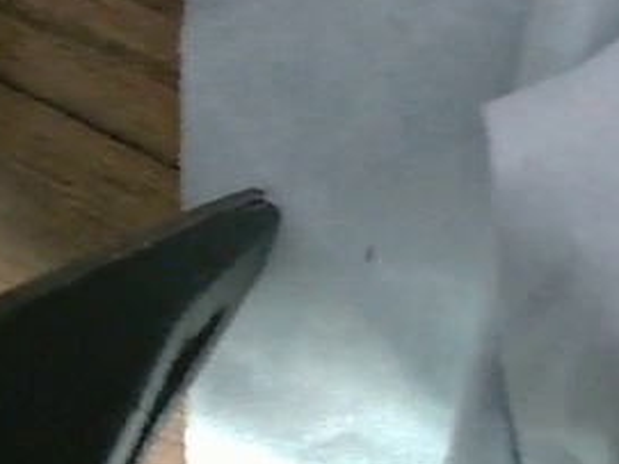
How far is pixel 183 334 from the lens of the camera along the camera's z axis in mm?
93

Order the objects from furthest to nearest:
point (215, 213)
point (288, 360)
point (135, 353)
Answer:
point (288, 360), point (215, 213), point (135, 353)

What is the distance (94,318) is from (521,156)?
0.054 meters

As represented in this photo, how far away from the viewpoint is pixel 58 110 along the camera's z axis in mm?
139

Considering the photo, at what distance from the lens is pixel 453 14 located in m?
0.112

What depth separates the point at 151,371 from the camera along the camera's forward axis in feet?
0.262

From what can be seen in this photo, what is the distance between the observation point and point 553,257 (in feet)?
0.353

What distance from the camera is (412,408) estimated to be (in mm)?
125

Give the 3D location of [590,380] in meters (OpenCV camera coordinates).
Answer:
(0.036, 0.019, 0.110)

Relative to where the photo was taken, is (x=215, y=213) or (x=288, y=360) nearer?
(x=215, y=213)

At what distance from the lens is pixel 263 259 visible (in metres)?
0.124

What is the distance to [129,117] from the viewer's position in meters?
0.134

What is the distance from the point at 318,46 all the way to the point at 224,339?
45mm

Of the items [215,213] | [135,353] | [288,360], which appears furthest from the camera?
[288,360]

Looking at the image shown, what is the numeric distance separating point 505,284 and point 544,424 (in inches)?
0.78

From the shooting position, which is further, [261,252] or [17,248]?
[17,248]

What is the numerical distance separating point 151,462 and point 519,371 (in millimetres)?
62

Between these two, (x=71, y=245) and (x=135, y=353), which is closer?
(x=135, y=353)

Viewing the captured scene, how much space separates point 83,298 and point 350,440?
0.059 m

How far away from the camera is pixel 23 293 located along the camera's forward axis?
0.079 metres

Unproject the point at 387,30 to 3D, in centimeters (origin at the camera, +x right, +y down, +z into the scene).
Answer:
(1.0, -2.6, 11.6)

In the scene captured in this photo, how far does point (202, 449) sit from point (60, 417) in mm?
75

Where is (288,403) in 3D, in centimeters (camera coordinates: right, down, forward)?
(-0.3, 2.5, 13.2)
